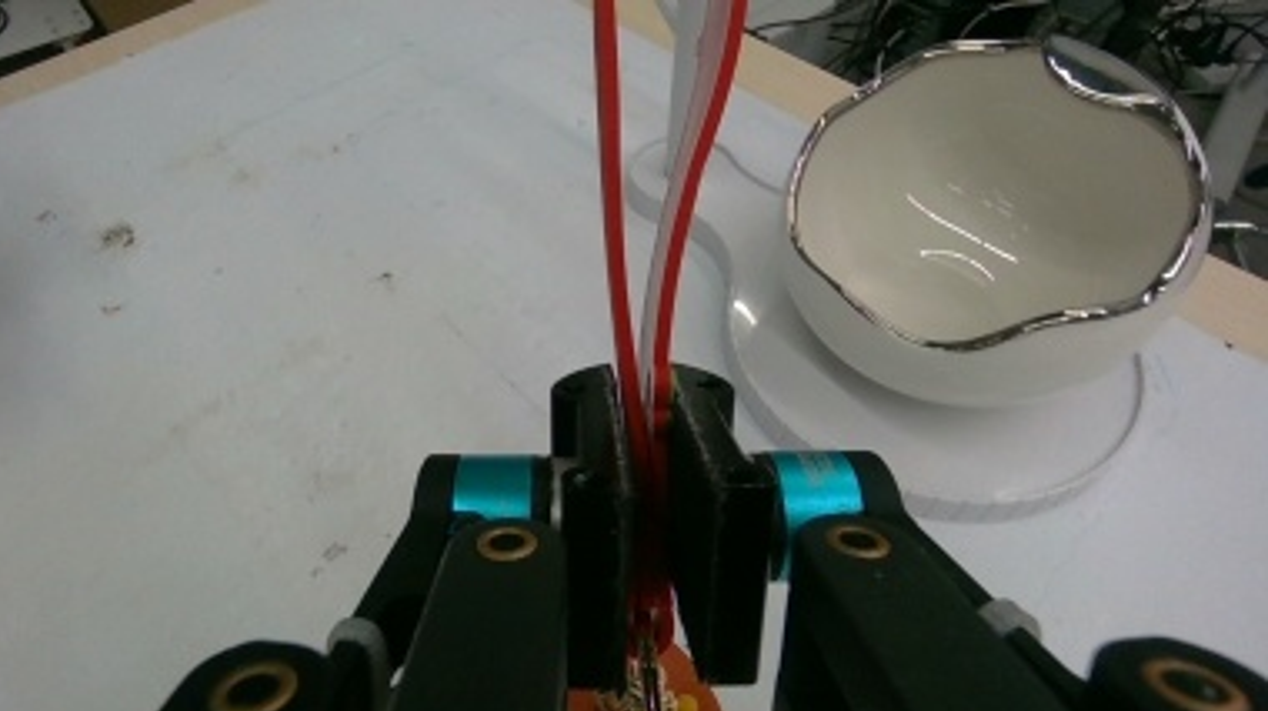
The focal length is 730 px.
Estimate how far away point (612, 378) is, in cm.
11.3
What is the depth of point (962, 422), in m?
0.28
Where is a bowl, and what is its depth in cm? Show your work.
Location: (999, 221)
Edges: (985, 45), (1008, 402)
Apparent span = √((1008 - 985)² + (402 - 45)²) = 358 px
True span ≈ 13.0 cm
Distance = focal length · true span / apparent span = 730 · 13.0 / 358 = 26.5 cm
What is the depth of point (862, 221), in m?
0.30
